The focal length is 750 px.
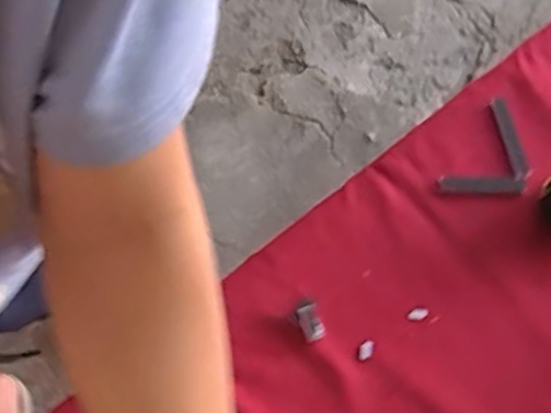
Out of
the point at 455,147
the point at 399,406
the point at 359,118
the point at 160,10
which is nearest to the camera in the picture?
the point at 160,10

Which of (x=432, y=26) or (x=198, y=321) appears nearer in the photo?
(x=198, y=321)

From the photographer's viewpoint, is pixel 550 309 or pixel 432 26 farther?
pixel 432 26

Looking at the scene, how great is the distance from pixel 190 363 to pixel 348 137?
47.57 inches

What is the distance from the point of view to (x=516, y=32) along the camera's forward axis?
5.508 feet

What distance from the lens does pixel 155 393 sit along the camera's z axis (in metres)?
0.353

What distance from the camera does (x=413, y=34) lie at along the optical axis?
64.43 inches

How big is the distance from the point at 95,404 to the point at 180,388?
0.043 meters

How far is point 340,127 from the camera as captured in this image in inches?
60.45

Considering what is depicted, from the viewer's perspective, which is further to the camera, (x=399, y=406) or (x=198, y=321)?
(x=399, y=406)

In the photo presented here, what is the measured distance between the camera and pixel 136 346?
1.156 ft

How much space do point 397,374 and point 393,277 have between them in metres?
0.088

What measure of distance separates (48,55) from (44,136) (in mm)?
38

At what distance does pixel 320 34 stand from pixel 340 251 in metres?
1.006

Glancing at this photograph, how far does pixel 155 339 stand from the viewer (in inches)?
13.88

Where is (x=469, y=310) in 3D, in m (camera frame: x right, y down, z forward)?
(0.178, 0.096, 0.702)

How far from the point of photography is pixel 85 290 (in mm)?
352

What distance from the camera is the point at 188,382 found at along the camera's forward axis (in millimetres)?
355

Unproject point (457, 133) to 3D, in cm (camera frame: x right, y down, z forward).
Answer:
(18.3, -7.4, 76.3)

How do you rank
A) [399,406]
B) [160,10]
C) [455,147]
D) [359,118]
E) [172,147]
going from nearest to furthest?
[160,10] < [172,147] < [399,406] < [455,147] < [359,118]

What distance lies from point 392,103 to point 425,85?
0.089m

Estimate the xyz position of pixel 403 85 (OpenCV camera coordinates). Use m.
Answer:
(0.269, -0.254, 1.587)

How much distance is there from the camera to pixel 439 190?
0.742m
